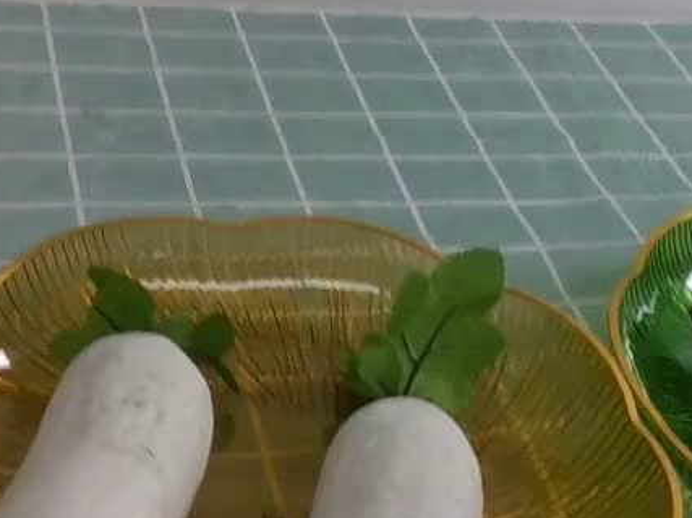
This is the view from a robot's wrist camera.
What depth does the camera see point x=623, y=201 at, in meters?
Point x=623, y=201 sits about 0.659 meters away.
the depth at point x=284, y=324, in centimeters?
Looks like 52.2 centimeters.
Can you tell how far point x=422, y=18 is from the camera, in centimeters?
Point x=422, y=18 sits about 78.3 centimeters away.
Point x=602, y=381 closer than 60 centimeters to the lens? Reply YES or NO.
YES
